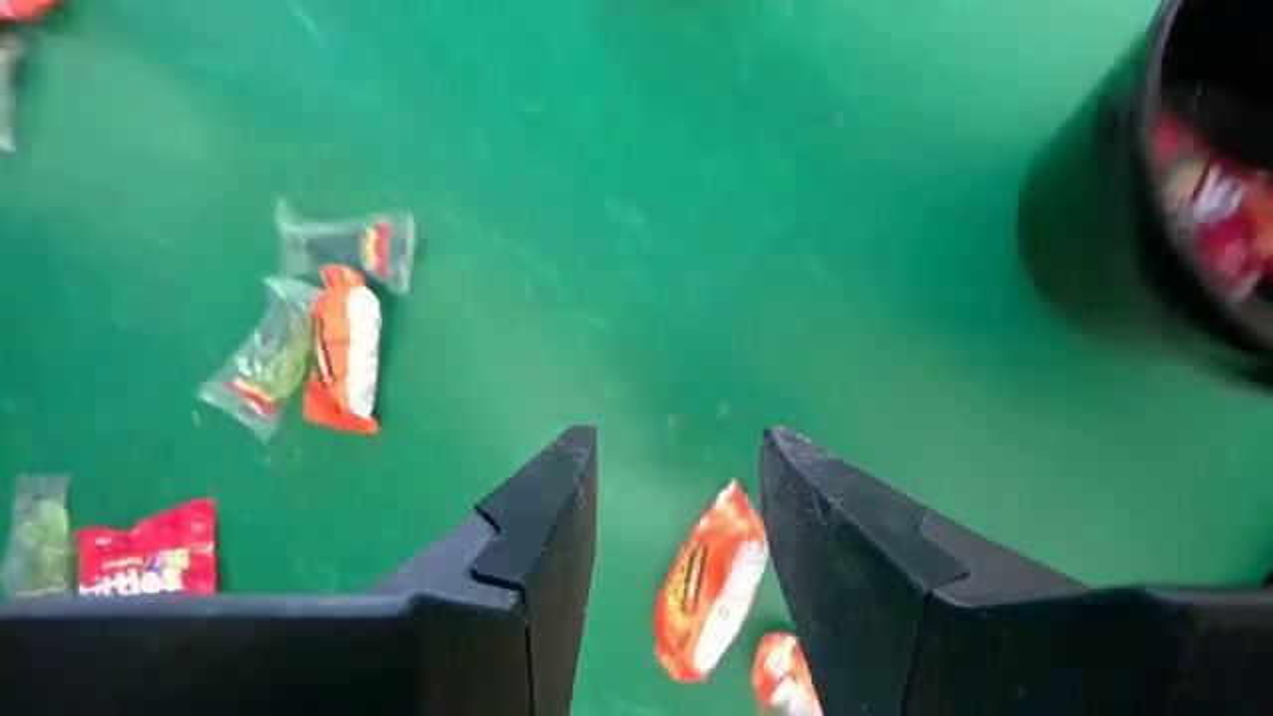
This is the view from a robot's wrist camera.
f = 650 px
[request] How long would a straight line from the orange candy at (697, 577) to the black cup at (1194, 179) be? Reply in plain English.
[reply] The orange candy and the black cup sit about 24.5cm from each other.
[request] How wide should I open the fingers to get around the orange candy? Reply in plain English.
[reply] A grasp on the orange candy requires a jaw opening of about 3.7cm.
